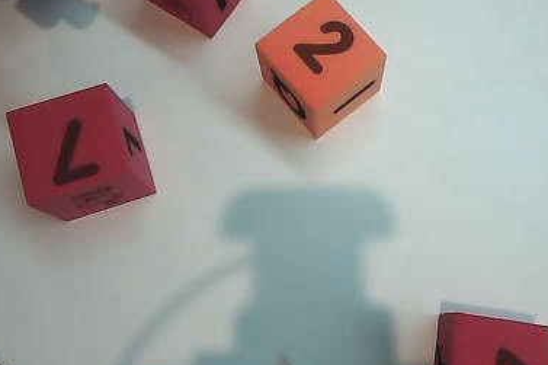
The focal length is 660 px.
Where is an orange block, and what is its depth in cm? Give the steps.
Pixel: (321, 63)
Opposite edges: (285, 21), (359, 105)
Apparent size = sqrt((359 - 285)**2 + (105 - 21)**2) = 112 px
Real size ~ 6.4 cm
Depth = focal length * real size / apparent size = 660 * 6.4 / 112 = 37.7 cm
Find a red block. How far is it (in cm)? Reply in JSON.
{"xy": [83, 165], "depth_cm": 32.8}
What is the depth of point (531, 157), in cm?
39.3
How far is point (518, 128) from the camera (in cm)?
39.8
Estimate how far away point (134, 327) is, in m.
0.356
